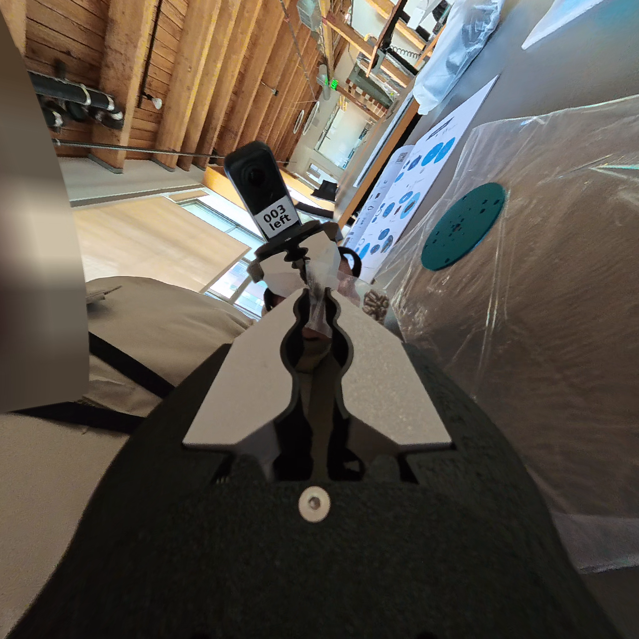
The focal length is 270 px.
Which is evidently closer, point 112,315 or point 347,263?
point 347,263

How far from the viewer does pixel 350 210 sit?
3.633ft

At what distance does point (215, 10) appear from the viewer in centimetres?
336.2

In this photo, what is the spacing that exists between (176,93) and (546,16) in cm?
504.5

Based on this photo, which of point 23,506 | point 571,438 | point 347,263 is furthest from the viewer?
point 347,263

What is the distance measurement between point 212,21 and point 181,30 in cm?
43.0

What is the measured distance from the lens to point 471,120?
1.078 ft

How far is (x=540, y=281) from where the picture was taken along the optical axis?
0.13m

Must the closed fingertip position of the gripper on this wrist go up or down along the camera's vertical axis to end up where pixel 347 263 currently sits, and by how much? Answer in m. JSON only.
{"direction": "up", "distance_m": 0.039}

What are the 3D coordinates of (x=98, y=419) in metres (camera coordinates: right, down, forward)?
(-0.172, 0.078, 0.209)

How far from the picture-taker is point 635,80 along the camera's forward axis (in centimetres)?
14.1

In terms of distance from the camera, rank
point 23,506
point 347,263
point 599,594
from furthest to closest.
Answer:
point 347,263, point 23,506, point 599,594

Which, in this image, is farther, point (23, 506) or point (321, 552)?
point (23, 506)

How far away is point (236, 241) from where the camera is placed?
3.83 meters

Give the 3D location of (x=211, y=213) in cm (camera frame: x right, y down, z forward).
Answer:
(-186.5, -182.5, 461.6)

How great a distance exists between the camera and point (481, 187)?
22.6 centimetres

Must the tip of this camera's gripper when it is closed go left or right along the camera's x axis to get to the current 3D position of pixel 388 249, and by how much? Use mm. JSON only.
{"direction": "right", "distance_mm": 95}

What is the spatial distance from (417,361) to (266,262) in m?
0.17

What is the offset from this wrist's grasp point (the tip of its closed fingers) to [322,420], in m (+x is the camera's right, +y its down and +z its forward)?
(0.004, 0.123, 0.133)

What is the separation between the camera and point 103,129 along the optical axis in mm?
2991

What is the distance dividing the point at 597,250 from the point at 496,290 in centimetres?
4.5

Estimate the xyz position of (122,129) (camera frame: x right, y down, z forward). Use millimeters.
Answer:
(-2171, -2101, 2962)

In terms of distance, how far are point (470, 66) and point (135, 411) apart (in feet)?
2.32

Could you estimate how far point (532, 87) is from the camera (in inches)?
9.17

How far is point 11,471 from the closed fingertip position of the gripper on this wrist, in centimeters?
22.5

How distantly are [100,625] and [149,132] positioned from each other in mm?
5207

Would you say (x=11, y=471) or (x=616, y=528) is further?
(x=11, y=471)
